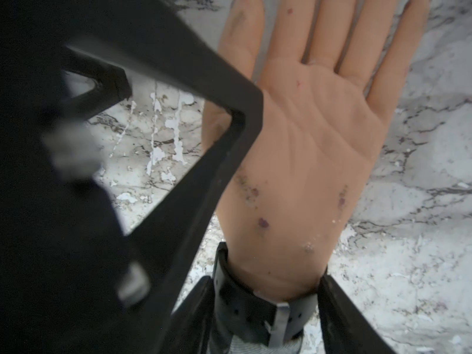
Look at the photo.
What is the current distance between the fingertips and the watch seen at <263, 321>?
~1.3 centimetres
